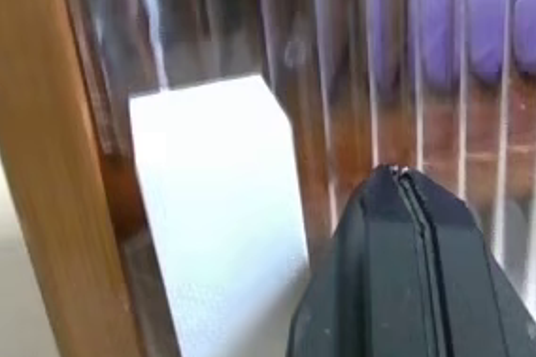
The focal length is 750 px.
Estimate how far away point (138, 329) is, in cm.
10.2
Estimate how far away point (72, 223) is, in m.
0.093
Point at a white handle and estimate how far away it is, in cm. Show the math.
Pixel: (216, 246)
Edges: (167, 297), (306, 269)
Apparent size = sqrt((306 - 167)**2 + (297 - 269)**2) = 142 px
True size ~ 1.7 cm
Distance = focal length * true size / apparent size = 750 * 1.7 / 142 = 9.0 cm
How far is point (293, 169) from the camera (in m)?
0.087
